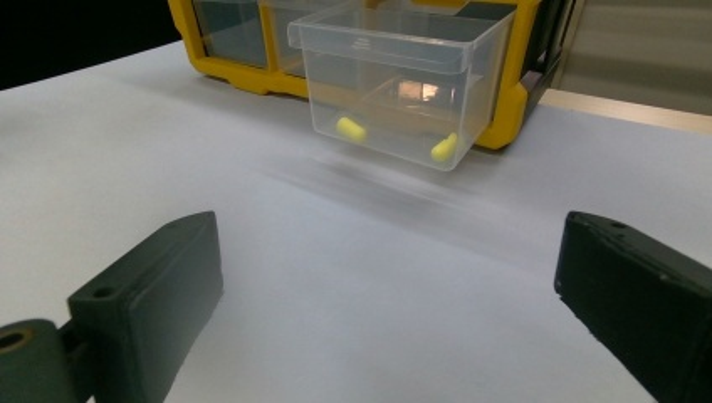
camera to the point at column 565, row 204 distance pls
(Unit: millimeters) 240 mm
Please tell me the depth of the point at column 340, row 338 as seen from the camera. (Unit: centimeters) 17.0 cm
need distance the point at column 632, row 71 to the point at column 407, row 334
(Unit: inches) 58.1 in
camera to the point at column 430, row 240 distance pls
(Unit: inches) 8.6 in
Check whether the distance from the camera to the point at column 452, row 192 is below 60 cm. yes
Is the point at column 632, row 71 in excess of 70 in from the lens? no
